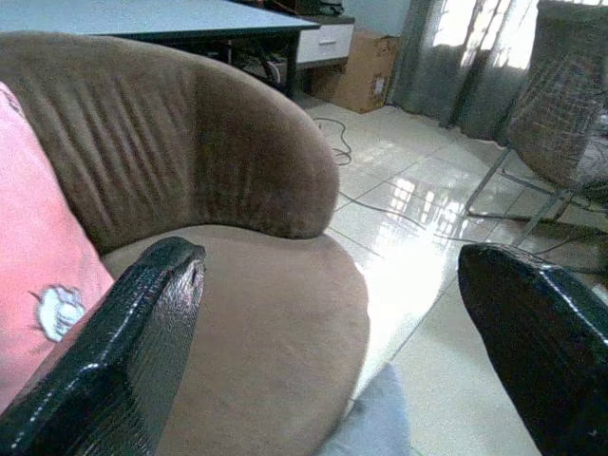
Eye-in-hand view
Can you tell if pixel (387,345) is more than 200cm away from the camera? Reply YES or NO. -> NO
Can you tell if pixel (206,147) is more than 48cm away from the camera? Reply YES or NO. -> YES
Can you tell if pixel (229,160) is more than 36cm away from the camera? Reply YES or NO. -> YES
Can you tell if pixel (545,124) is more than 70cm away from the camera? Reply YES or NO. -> YES
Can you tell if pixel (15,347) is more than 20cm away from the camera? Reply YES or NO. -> YES
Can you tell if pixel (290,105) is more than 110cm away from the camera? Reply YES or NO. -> NO
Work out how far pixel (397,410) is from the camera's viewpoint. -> 58cm
